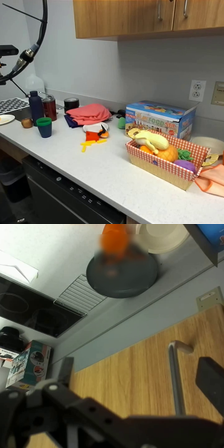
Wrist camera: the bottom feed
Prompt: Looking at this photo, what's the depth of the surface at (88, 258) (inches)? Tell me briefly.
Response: 32.2 inches from the camera.

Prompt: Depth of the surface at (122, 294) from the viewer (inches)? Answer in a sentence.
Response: It's 37.8 inches away.

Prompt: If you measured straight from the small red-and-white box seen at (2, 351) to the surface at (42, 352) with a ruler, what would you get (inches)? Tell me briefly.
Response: Just about 9.1 inches.

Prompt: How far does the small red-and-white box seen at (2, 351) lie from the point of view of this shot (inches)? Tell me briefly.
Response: Around 50.4 inches.

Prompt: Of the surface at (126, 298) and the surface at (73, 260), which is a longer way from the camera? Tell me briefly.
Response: The surface at (126, 298).

